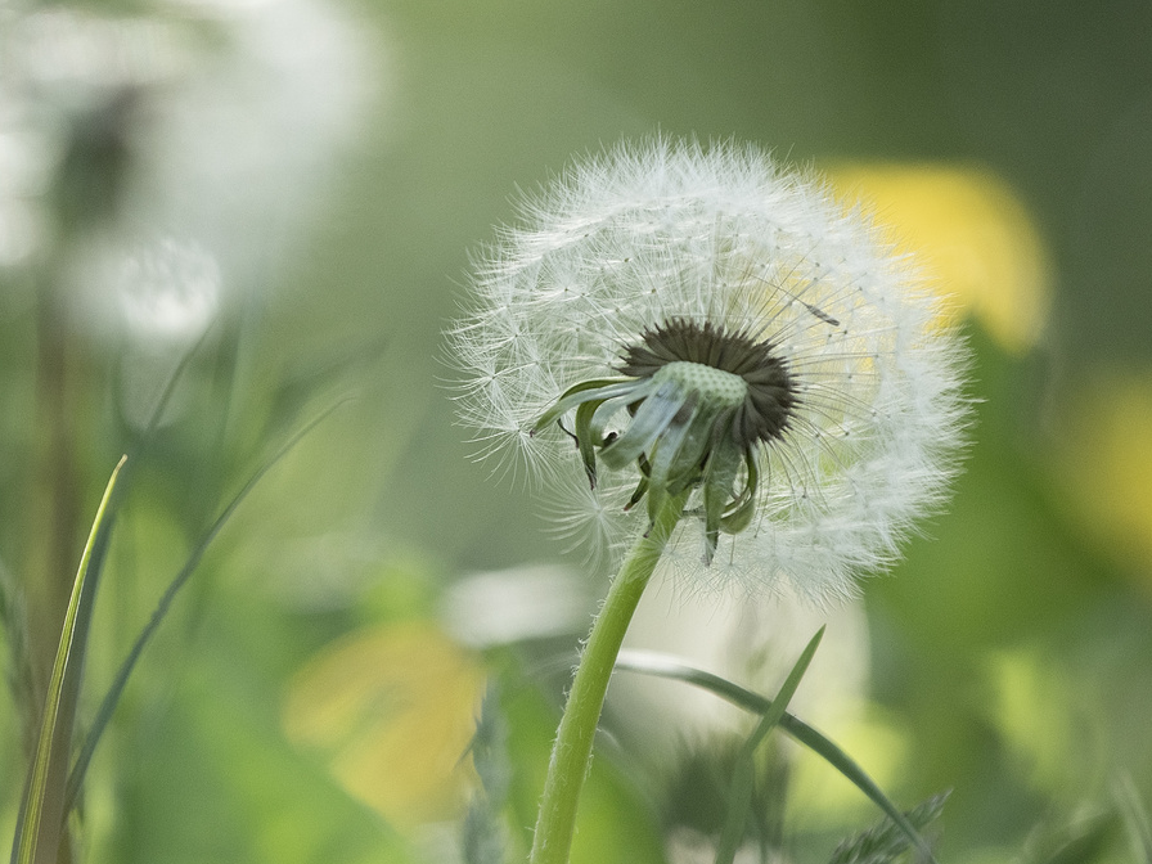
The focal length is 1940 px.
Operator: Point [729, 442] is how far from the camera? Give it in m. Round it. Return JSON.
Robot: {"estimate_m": 0.17}
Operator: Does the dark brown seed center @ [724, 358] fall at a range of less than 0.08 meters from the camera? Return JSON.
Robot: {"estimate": false}
